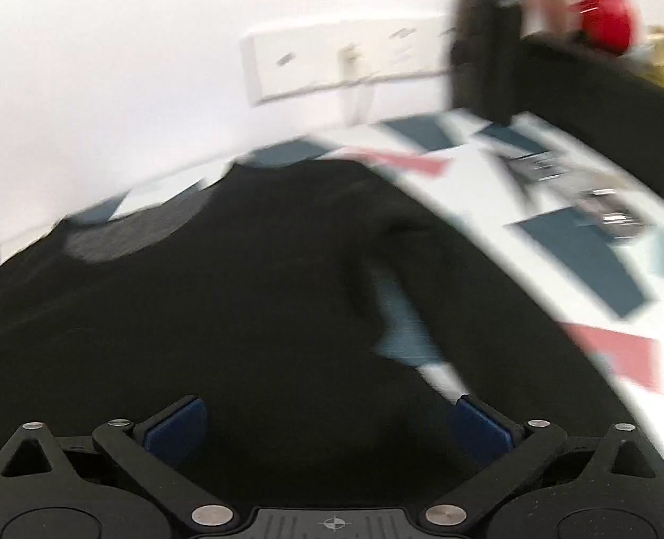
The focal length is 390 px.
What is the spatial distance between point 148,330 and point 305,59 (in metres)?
0.391

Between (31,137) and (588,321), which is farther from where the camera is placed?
(31,137)

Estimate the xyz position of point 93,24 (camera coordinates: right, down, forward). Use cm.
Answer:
(-26.3, -28.3, 32.8)

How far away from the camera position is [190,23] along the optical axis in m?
0.384

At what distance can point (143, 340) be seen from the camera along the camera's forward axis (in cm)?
24.2

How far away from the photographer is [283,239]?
0.306 m

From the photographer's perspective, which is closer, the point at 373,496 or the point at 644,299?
the point at 373,496

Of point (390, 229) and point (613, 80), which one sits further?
point (613, 80)

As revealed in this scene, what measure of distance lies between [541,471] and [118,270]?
1.069 ft

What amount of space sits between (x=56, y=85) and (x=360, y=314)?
0.429m

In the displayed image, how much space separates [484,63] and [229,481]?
22.51 inches

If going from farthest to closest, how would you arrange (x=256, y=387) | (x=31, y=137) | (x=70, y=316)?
(x=31, y=137), (x=70, y=316), (x=256, y=387)

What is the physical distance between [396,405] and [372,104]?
463mm

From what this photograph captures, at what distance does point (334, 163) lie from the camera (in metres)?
0.412

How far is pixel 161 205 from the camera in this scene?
383mm

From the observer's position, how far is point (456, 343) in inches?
9.45

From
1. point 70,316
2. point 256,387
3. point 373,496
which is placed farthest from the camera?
point 70,316

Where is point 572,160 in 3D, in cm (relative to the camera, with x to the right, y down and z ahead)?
(33.0, -15.9, 46.9)

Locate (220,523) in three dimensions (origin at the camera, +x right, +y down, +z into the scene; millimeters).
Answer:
(-18, 39, 52)

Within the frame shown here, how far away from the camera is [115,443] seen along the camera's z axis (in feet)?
0.242

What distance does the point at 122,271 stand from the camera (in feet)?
0.982

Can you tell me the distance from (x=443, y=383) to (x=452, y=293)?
7.5 cm

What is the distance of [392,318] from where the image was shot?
0.254 m
